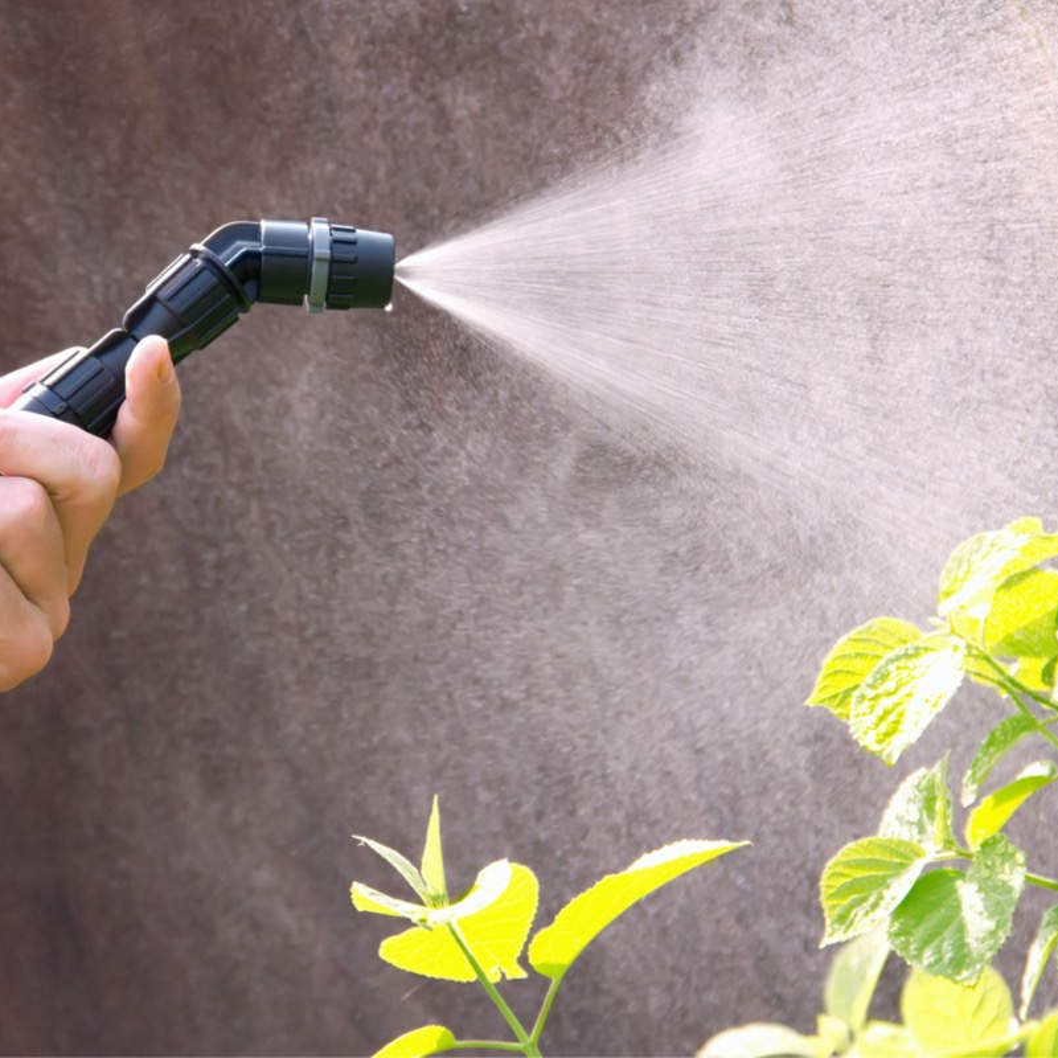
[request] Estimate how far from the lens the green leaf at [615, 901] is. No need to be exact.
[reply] 482mm
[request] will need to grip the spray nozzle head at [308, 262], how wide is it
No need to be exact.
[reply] 21mm
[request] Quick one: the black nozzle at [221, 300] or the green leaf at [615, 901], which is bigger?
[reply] the black nozzle
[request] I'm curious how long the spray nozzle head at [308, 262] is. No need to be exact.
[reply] 48mm
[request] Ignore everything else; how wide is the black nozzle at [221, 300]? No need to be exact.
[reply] 22mm
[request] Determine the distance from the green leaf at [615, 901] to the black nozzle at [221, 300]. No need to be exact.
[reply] 176mm
